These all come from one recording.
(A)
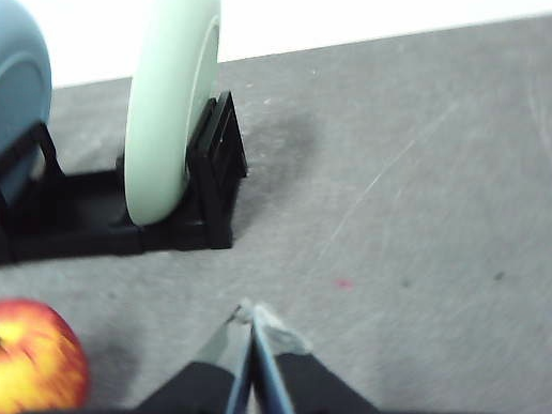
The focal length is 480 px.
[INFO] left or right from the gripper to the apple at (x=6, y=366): left
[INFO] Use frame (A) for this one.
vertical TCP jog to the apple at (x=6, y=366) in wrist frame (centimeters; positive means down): +6.3
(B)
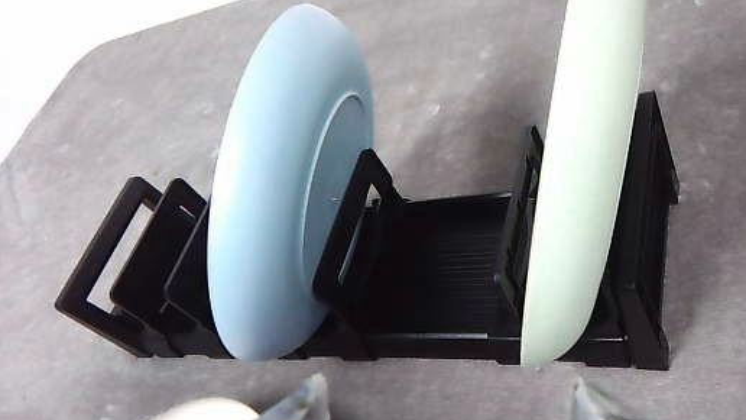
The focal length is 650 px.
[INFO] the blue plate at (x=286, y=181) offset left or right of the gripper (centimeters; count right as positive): -7.2
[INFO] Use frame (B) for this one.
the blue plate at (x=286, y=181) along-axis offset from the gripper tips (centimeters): 17.2
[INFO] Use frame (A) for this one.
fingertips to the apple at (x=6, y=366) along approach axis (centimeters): 6.1
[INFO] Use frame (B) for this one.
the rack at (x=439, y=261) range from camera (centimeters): 42.9
